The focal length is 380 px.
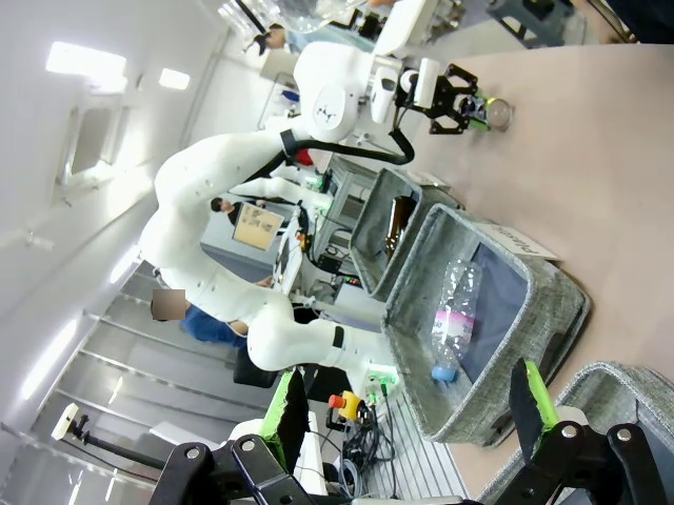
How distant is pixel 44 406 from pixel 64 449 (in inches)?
17.78

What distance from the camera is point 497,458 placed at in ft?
1.252

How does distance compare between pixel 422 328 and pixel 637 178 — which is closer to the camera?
pixel 637 178

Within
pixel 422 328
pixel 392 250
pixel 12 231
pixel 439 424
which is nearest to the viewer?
pixel 439 424

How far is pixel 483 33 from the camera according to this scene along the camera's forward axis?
2.255 meters

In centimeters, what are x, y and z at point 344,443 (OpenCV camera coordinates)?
(3.8, 51.0, 101.3)

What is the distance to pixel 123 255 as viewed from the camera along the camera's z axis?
13.391 ft

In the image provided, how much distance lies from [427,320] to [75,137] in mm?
2736

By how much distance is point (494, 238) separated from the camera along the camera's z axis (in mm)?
396

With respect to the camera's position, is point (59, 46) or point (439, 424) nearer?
point (439, 424)

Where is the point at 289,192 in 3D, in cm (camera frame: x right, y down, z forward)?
(-24.6, -42.0, 219.7)

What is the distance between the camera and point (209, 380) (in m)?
3.444

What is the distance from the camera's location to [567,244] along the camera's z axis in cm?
38.1

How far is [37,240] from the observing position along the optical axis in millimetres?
2136

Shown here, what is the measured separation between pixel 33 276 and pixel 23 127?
1121 mm

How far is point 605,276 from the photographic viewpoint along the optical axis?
0.320m

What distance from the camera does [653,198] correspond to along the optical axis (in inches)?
10.80

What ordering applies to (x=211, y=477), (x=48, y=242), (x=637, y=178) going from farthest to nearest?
(x=48, y=242)
(x=637, y=178)
(x=211, y=477)

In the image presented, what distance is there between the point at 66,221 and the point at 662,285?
10.794ft

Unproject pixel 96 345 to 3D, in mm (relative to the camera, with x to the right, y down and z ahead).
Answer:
(-2248, 779, 3150)

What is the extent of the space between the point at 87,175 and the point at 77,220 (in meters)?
0.387

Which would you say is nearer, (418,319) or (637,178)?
(637,178)

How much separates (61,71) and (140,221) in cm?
280.1
